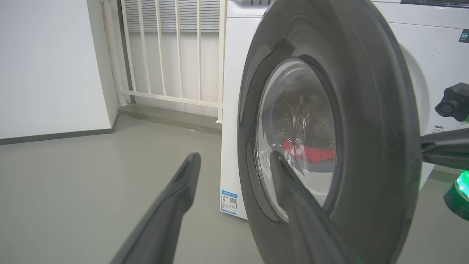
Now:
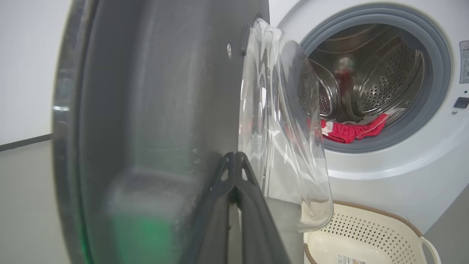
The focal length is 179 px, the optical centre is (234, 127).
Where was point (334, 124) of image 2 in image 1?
[305, 147]
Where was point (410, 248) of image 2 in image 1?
out of view
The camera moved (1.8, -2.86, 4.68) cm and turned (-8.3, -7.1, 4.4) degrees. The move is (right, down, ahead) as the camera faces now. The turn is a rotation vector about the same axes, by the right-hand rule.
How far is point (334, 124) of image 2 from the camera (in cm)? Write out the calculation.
In image 1: (305, 147)
Lens distortion: small
Without the rotation = (305, 147) rotated by (8.3, 7.1, -4.4) degrees = (332, 115)
Disparity in y = 115 - 124 = -9 px, too small to triangulate
Estimated depth ~ 53.1 cm
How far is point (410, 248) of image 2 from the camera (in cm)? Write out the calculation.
In image 1: out of view, so can't triangulate
Estimated depth ~ 43.1 cm
